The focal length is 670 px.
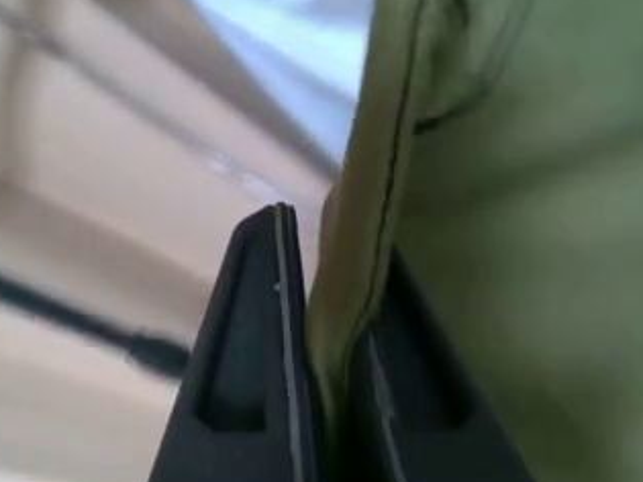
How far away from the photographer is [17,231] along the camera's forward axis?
0.64m

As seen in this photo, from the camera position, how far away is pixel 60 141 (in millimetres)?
618

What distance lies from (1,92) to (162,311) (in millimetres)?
316

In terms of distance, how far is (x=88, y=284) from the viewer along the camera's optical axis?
0.70 meters

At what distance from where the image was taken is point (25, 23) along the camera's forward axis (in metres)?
0.53

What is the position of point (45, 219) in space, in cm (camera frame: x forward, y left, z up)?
(66.5, 28.2, 2.3)

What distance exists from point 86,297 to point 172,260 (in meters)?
0.12

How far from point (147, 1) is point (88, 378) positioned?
428 millimetres

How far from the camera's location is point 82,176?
65.8 centimetres

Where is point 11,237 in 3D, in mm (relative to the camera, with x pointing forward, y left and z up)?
(633, 304, 4)

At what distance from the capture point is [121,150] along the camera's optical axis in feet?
2.12

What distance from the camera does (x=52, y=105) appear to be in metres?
0.59

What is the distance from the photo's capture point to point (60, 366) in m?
0.74

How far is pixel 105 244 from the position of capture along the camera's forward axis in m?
0.72

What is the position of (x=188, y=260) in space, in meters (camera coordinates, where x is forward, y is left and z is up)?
(0.794, 0.160, -0.023)

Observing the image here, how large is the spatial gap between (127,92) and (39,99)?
0.254 ft
